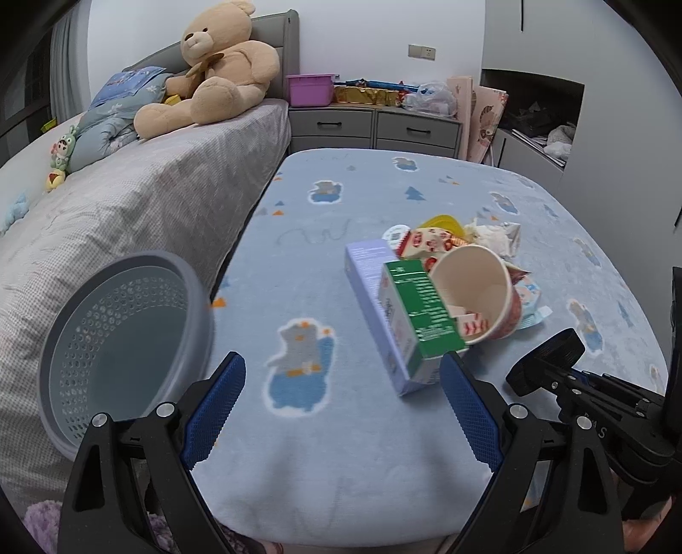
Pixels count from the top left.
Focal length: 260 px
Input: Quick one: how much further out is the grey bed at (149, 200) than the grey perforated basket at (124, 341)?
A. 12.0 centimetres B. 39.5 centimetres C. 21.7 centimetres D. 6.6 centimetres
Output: A
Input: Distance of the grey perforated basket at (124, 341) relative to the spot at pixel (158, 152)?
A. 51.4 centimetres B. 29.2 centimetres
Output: A
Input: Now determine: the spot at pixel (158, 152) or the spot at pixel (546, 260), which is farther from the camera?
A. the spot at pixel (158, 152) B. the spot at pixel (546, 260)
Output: A
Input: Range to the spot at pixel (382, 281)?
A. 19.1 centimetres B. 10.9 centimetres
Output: A
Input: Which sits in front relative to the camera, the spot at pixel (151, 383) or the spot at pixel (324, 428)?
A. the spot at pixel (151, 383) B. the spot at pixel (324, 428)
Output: B
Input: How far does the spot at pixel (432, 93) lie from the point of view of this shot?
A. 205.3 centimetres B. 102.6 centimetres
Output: B
